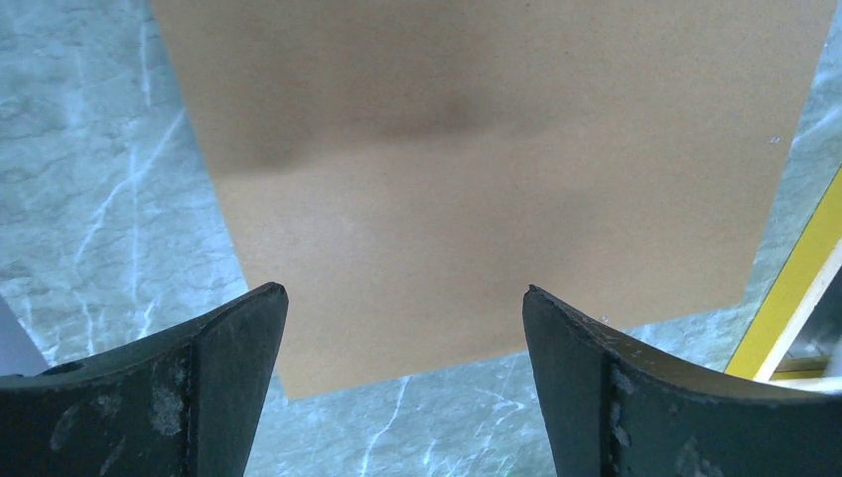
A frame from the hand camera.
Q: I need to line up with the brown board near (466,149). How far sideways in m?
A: 0.028 meters right.
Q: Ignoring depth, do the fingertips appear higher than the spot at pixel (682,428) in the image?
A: Yes.
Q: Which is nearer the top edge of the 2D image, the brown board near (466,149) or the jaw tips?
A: The brown board near (466,149).
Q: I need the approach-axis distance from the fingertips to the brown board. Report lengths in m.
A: ~0.085 meters.
